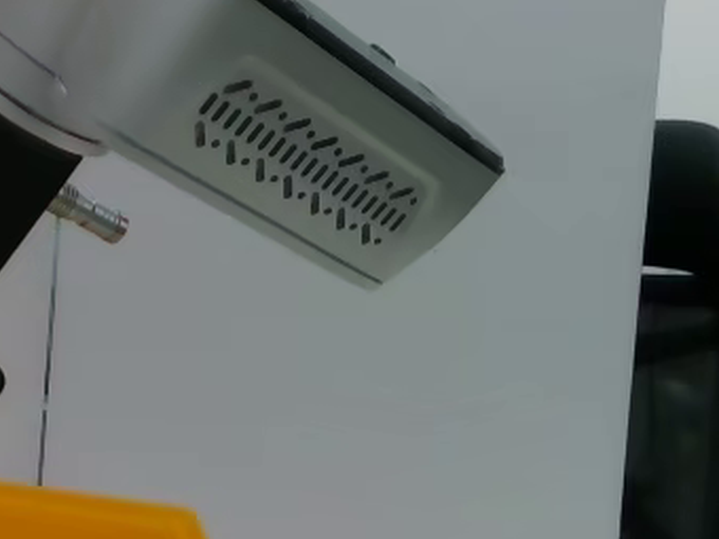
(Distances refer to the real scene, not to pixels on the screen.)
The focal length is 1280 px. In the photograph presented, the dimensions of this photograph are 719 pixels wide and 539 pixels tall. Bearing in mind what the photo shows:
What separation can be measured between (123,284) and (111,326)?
3.1cm

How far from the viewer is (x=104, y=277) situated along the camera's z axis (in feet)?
2.91

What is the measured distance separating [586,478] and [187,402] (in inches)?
10.63

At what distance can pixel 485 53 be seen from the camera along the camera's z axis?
839mm

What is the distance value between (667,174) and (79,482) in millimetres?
950

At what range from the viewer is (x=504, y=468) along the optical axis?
0.83 m

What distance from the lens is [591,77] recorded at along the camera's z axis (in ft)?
2.71

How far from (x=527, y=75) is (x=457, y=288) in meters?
0.14

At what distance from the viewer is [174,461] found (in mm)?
874

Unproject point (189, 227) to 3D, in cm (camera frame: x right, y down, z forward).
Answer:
(-11.6, -2.9, 87.6)

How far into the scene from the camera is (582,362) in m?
0.82

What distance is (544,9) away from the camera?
83.3cm

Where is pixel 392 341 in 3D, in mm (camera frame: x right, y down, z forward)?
(22, 47, 844)

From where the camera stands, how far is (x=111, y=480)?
88.3 cm

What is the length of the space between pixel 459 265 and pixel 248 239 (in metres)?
0.14

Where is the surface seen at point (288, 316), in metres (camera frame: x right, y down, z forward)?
(-0.047, 0.031, 0.860)

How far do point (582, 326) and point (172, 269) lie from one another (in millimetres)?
277

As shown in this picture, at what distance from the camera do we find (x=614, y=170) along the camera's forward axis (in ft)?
2.69
